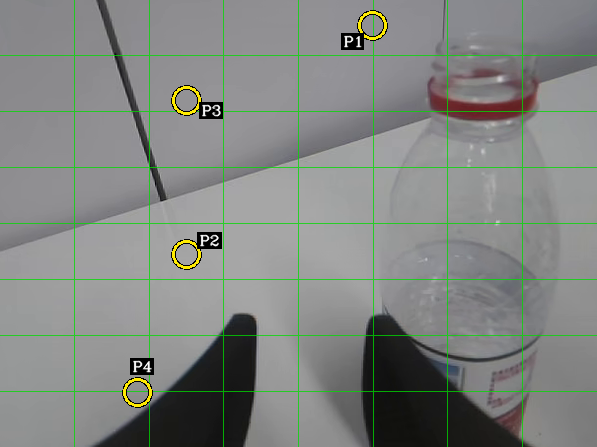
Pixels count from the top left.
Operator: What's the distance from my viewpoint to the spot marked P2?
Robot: Estimated at 43.5 cm.
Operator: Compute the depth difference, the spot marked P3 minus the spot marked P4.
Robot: Looks like 17.6 cm.
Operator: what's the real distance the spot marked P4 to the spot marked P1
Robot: Around 44.3 cm, point to point.
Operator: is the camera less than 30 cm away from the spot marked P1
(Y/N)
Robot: N
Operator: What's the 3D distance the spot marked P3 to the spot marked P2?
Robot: That's roughly 16.4 cm.
